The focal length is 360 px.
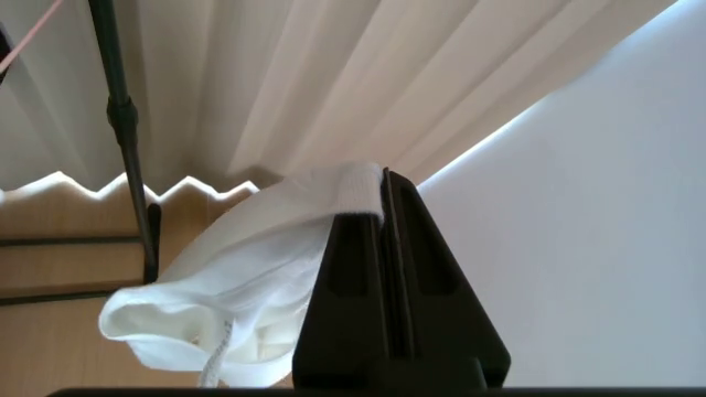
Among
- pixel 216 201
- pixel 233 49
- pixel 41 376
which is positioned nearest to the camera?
pixel 233 49

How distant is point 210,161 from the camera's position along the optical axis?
1129mm

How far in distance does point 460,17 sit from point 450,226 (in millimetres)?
822

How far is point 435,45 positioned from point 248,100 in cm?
44.5

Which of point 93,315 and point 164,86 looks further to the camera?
point 93,315

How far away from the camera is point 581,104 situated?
89.4 cm

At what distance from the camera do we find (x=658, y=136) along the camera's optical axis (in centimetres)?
76.6

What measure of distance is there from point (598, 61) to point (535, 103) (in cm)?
17.9

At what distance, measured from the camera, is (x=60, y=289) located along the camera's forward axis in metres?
1.012

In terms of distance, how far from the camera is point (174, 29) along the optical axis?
650 millimetres

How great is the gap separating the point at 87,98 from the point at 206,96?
247mm

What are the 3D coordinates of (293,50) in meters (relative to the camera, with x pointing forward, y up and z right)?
(0.735, 0.308, -0.119)

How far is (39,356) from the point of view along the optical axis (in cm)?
94.5

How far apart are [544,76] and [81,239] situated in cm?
137.5

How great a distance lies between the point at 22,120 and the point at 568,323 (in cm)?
143.5

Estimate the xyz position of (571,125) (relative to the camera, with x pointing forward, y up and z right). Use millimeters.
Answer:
(923, 194, 571)

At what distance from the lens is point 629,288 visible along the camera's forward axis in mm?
812

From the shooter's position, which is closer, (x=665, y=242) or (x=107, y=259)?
(x=665, y=242)

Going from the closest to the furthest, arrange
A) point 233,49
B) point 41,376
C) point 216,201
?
point 233,49 → point 41,376 → point 216,201

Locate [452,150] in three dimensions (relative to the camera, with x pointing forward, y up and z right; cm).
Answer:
(120.8, 16.6, 34.0)

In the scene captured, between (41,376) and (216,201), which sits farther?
(216,201)

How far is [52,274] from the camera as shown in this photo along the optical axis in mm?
1019

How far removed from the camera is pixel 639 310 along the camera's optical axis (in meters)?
0.791
